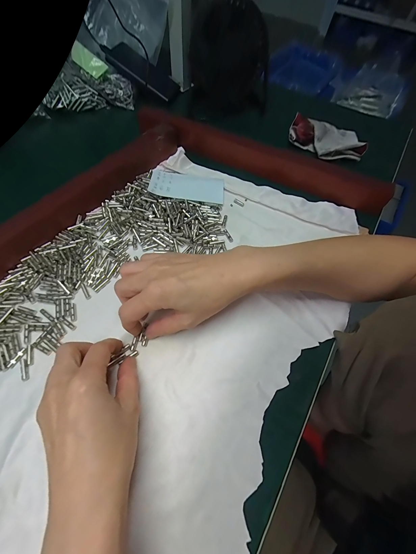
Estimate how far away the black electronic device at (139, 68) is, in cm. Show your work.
Endpoints: (100, 46), (173, 99)
Physical span ≈ 17.2 cm
Span in pixels = sqrt((173 - 100)^2 + (99 - 46)^2) = 90 px
Focal length ≈ 240 px
Distance = focal length * physical span / span in pixels = 240 * 17.2 / 90 = 45.9 cm
